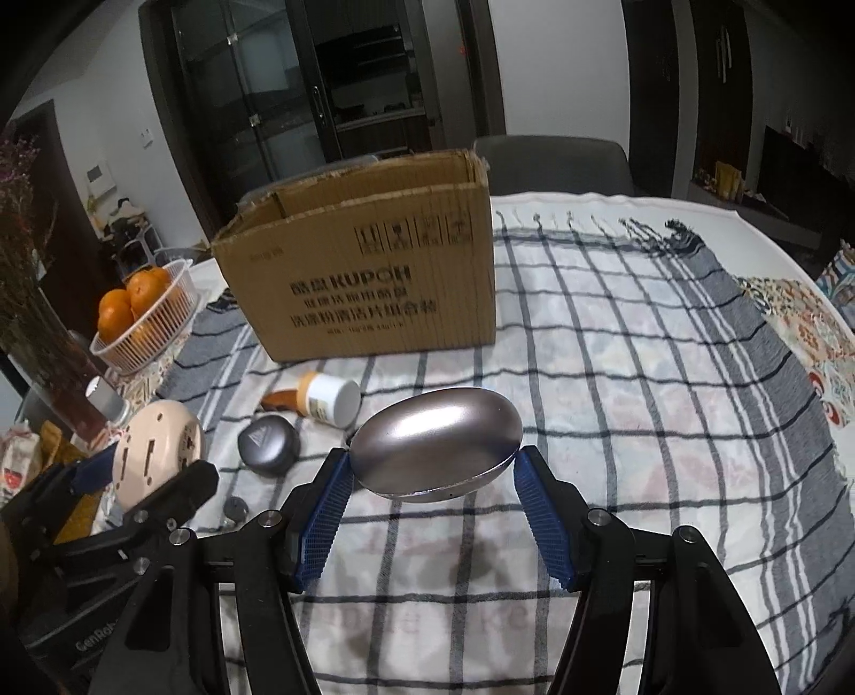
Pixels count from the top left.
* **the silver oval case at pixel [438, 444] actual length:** 0.06m.
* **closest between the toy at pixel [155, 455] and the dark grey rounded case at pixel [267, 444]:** The toy.
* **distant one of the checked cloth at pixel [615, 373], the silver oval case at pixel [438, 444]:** The checked cloth.
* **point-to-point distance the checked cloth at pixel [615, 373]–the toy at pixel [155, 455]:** 0.32m.
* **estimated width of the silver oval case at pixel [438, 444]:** 0.04m.
